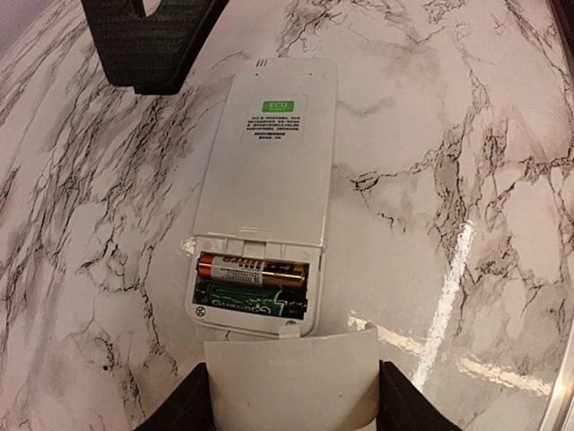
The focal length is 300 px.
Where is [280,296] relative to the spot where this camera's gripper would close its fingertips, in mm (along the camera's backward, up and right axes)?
(-18, 25, -6)

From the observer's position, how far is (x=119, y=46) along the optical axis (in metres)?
0.047

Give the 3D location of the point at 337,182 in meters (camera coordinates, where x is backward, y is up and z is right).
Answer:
(-0.138, 0.018, 0.021)

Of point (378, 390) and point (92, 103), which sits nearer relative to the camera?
point (378, 390)

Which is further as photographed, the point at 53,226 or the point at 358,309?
the point at 53,226

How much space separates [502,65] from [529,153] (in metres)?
0.072

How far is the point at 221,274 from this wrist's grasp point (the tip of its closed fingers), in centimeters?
4.9

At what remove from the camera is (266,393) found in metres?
0.080

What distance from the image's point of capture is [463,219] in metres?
0.126

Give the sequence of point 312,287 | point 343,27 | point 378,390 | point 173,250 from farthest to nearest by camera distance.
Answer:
point 343,27 → point 173,250 → point 312,287 → point 378,390

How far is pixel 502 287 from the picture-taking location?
113 mm

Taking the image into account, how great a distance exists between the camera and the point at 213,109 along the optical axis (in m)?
0.162

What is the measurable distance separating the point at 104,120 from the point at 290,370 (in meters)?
0.195

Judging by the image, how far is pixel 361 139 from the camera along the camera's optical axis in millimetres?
145

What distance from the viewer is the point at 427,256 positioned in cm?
12.3

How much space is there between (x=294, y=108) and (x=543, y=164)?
14.3 cm

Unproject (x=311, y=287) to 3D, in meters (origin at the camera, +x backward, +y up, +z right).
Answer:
(-0.111, -0.025, 0.007)

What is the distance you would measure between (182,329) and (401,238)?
105 mm

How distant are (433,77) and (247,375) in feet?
0.590

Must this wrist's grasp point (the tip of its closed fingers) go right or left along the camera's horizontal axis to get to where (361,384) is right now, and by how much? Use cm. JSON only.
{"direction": "right", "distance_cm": 2.0}

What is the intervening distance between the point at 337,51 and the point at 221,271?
0.147m

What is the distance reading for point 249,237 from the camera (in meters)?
0.118

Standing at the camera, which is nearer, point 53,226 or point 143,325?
point 143,325

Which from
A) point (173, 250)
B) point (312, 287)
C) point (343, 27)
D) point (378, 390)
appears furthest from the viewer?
point (343, 27)

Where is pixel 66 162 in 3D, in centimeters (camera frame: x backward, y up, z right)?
(-16.7, 4.1, -15.6)

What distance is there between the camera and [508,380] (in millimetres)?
99

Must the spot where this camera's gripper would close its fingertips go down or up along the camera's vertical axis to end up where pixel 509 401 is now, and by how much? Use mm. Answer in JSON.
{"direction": "down", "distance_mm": 28}
